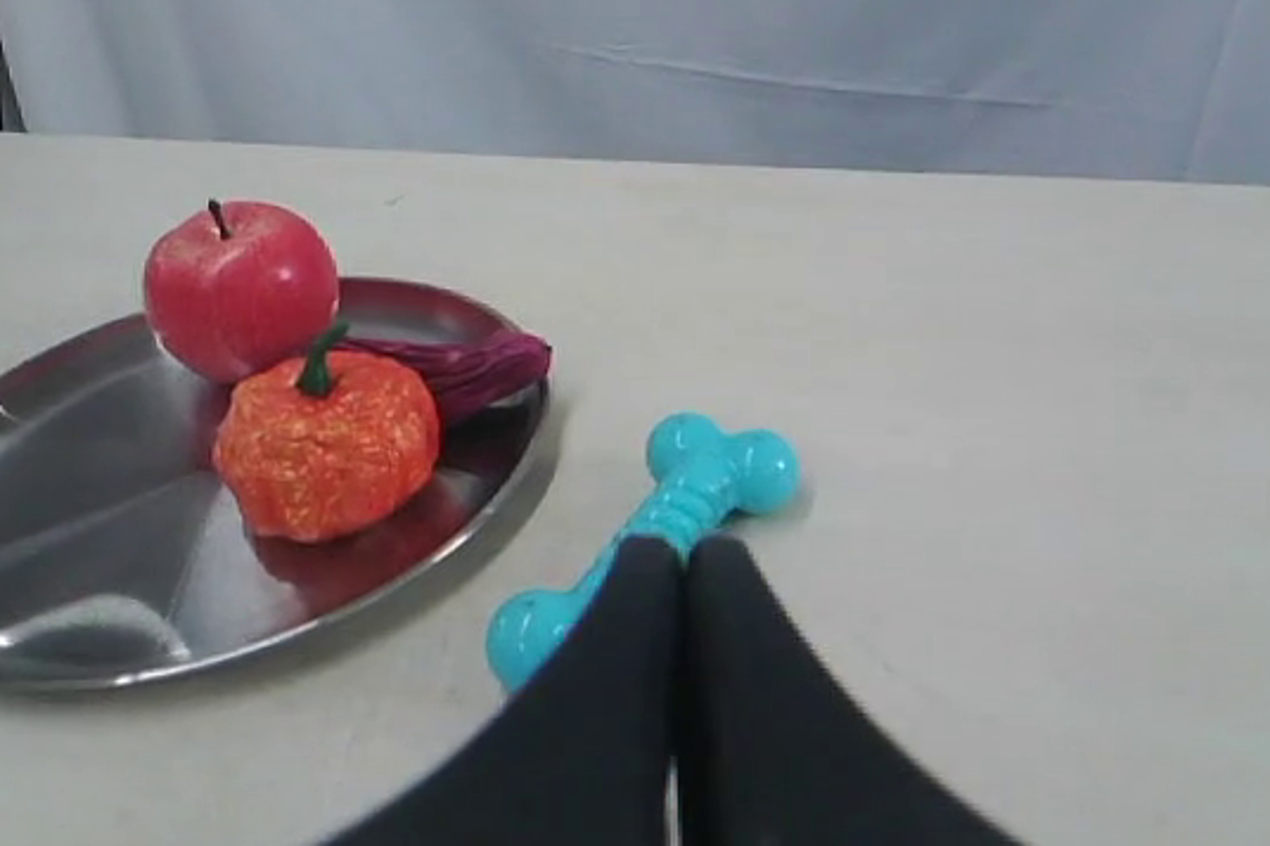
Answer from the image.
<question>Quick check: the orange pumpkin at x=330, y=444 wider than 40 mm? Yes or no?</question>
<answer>Yes</answer>
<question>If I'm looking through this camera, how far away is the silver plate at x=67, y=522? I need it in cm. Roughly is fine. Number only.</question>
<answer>45</answer>
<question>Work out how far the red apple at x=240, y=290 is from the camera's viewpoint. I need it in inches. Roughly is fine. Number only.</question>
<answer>19</answer>
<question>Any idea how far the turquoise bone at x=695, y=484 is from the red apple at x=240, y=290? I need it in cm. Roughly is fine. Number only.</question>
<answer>22</answer>
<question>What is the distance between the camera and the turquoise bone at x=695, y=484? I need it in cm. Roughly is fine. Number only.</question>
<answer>41</answer>
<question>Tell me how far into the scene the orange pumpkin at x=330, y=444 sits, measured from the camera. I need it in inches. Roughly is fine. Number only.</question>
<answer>16</answer>
